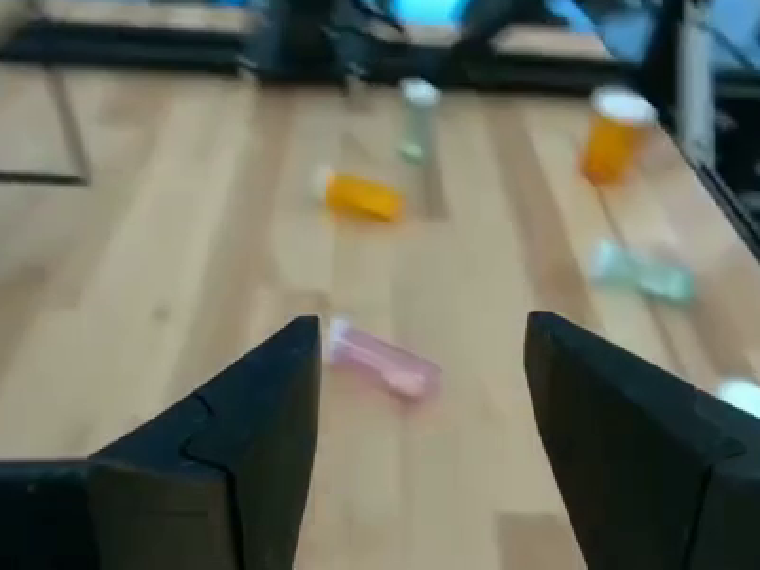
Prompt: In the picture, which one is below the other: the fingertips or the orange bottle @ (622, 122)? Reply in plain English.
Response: The fingertips appear below the orange bottle @ (622, 122) in the picture.

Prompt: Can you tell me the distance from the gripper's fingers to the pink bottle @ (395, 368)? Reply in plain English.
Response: Straight-line range from the fingertips to the pink bottle @ (395, 368): 25.5 cm.

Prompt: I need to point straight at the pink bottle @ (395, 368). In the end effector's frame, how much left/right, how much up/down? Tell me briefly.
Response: It's 0.6 cm to the right and 14.0 cm down.

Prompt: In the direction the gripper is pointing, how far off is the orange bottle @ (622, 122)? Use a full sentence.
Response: Depth-wise, along the approach, the orange bottle @ (622, 122) lies in front of the fingers by 39.8 cm.

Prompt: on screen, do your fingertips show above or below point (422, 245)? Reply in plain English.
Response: The fingertips appear below point (422, 245) in the image.

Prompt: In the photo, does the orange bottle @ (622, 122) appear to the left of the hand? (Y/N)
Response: N

